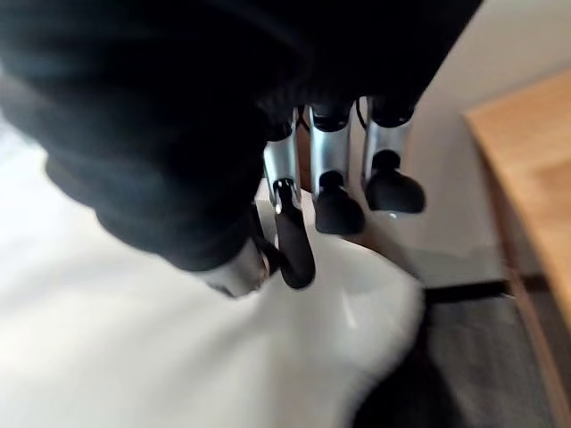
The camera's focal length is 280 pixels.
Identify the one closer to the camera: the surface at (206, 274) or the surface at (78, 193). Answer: I'd say the surface at (78, 193).
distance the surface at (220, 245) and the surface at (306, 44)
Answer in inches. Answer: Looks like 2 inches.
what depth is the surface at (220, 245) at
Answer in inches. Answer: 3 inches, roughly.
